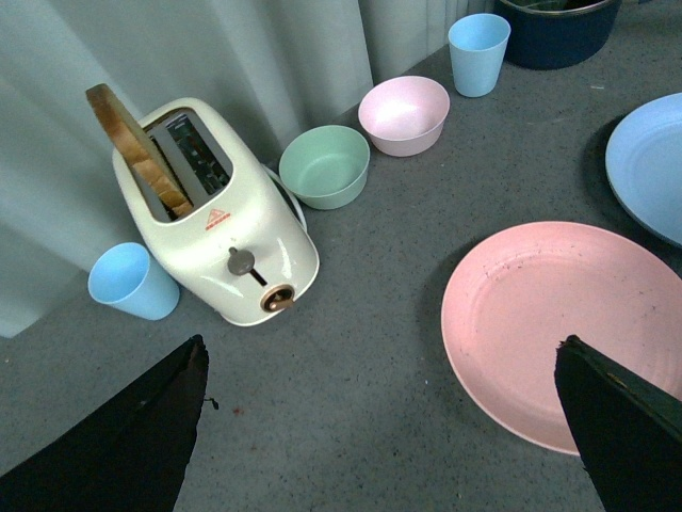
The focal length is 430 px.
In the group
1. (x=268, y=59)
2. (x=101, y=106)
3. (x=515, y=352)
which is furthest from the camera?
(x=268, y=59)

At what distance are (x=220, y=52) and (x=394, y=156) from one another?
0.25m

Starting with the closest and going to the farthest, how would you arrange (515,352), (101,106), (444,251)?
(101,106) → (515,352) → (444,251)

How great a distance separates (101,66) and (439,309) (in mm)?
433

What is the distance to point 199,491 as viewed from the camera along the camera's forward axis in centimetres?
42.3

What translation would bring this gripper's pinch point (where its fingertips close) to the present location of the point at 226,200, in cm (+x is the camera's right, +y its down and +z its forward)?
(-11.2, -7.7, 28.2)

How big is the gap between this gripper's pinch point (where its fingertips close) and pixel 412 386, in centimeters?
34.5

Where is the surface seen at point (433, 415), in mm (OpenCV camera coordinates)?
(89, 147, 407)

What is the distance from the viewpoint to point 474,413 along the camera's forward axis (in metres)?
0.40

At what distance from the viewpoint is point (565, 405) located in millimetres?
95

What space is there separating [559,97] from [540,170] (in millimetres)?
129

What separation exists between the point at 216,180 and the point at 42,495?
1.236 feet

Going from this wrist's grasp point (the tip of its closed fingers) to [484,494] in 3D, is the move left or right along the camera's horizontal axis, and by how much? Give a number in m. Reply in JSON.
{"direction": "right", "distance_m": 0.115}

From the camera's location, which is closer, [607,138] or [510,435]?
[510,435]

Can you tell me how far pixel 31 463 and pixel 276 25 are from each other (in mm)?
566

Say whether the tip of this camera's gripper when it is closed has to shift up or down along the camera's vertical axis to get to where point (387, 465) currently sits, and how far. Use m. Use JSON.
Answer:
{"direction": "down", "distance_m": 0.168}

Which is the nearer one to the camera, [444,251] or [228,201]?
[228,201]

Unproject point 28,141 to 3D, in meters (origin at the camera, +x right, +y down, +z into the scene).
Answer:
(-0.334, -0.129, 0.450)

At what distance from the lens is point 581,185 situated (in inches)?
19.52

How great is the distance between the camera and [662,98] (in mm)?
490

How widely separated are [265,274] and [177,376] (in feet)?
1.13

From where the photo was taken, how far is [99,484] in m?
0.06

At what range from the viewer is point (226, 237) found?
370 mm

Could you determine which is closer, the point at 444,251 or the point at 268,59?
the point at 444,251

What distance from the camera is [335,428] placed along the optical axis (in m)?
0.42

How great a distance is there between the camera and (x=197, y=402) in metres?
0.10

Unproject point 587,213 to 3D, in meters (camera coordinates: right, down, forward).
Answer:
(0.278, -0.054, 0.475)
